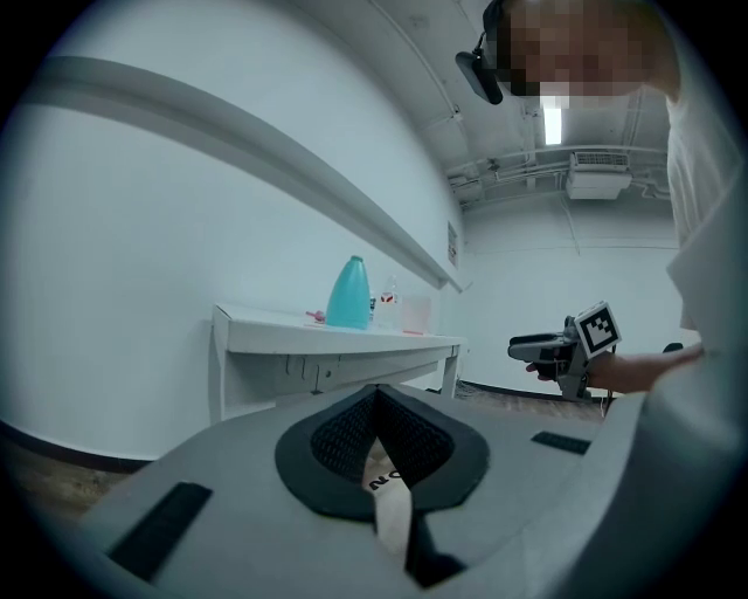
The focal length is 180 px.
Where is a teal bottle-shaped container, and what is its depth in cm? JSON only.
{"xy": [348, 307], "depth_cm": 30.3}
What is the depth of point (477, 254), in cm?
259.1
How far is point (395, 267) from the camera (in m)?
1.428
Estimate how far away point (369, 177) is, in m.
0.961
